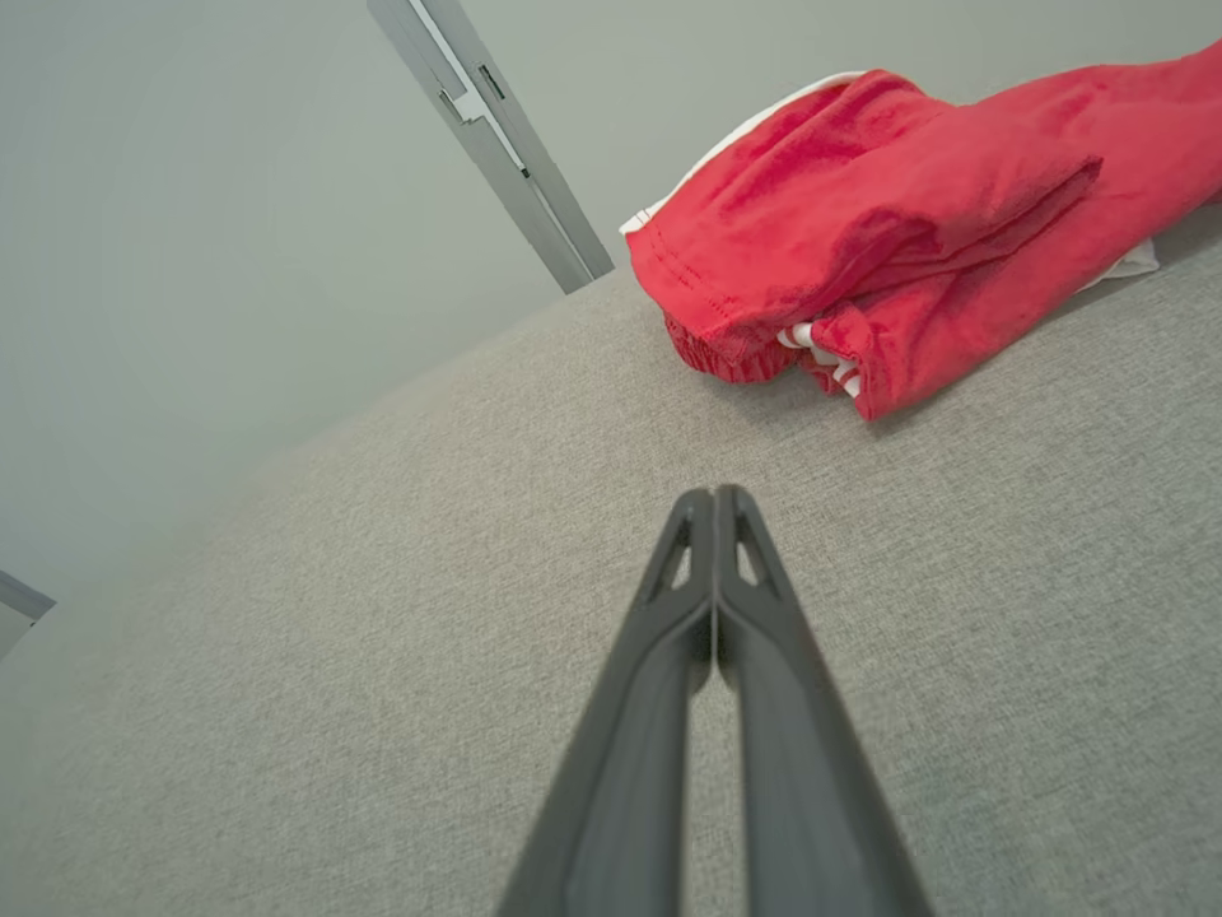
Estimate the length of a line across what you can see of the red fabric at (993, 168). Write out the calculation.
Real size ≈ 24.1 cm
Edges: (681, 355), (1177, 60)
Size in the image = √((1177 − 681)² + (355 − 60)²) = 577 px
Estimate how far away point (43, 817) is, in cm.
30.2
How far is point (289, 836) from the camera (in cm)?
22.1
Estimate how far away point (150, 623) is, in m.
0.388
